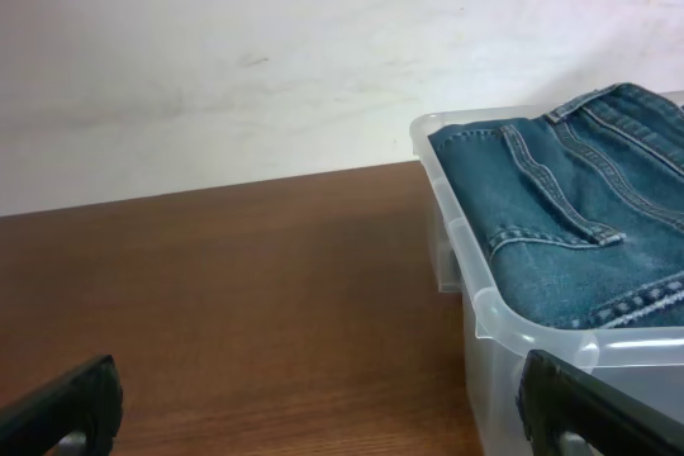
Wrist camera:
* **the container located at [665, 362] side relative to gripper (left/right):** Right
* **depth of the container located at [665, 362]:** 6 inches
